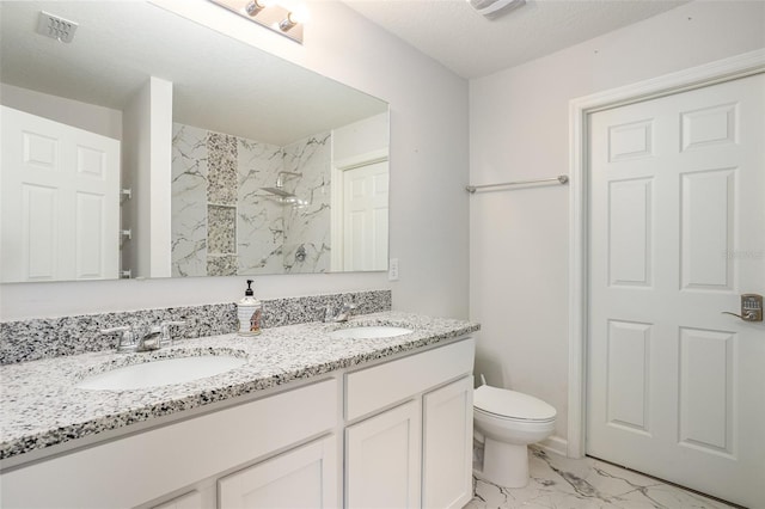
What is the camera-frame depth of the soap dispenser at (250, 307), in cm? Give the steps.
Opposite edges: (249, 279), (249, 335)
Real span across the view ≈ 20.2 cm
Apparent span = 335 - 279 = 56 px
Focal length ≈ 380 px
Distance from the camera = focal length * real span / apparent span = 380 * 20.2 / 56 = 137.1 cm
